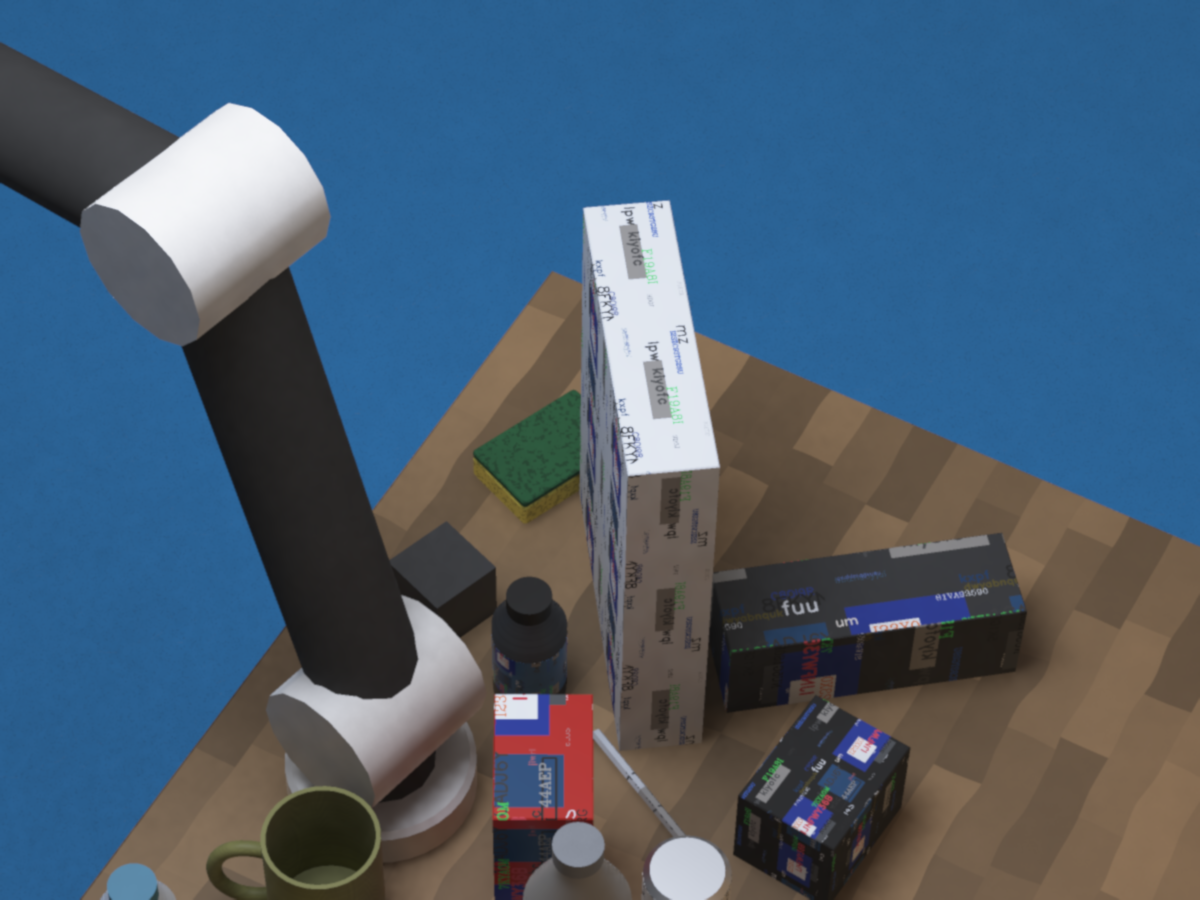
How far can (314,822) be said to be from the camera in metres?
2.090

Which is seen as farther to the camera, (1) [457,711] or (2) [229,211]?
(1) [457,711]

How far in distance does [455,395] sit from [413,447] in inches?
3.05

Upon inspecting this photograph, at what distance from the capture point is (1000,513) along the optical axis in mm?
2320

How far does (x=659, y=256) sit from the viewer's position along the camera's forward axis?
206.8 cm

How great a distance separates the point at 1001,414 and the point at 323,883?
1365mm

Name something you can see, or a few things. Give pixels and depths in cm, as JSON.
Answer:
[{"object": "block", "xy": [448, 578], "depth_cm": 221.6}, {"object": "box", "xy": [646, 474], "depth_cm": 196.3}]

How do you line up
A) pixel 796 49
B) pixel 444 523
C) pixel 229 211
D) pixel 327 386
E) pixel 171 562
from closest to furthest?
pixel 229 211 < pixel 327 386 < pixel 444 523 < pixel 171 562 < pixel 796 49

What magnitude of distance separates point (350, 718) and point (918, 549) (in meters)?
0.414

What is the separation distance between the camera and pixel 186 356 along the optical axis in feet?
6.237

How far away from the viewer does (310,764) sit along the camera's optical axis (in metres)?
2.099

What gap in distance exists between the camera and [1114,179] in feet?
11.553

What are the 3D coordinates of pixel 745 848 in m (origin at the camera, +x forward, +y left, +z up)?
(2.129, -0.093, -0.255)

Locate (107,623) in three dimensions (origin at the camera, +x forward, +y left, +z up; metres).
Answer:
(3.150, 0.466, -0.164)

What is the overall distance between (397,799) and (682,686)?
19.6 cm

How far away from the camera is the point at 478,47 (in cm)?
363.1

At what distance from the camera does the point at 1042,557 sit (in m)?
2.297

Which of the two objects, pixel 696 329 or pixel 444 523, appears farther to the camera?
pixel 696 329
